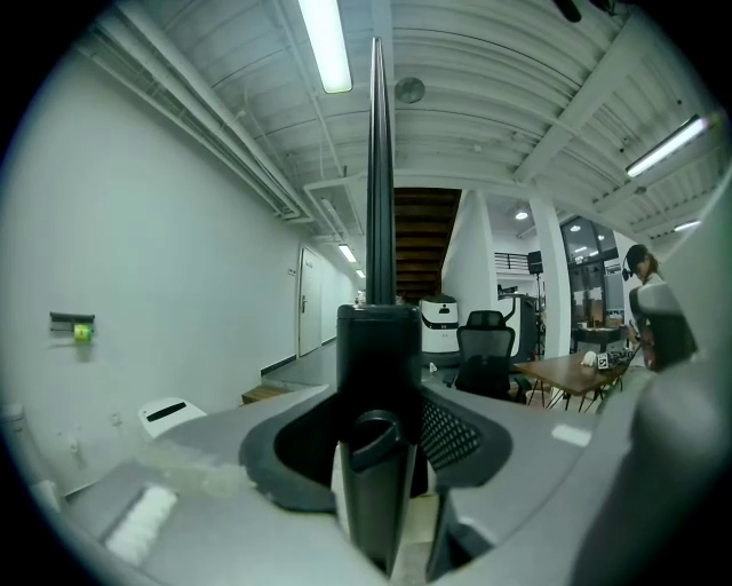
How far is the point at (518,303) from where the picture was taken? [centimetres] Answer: 178.5 centimetres
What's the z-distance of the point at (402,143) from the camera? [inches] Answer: 57.5 inches
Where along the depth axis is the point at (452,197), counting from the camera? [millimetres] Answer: 2016 millimetres
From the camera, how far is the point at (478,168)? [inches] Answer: 61.1 inches
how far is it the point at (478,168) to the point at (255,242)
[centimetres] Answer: 284.5 centimetres
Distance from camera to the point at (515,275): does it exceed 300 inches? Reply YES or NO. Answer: NO
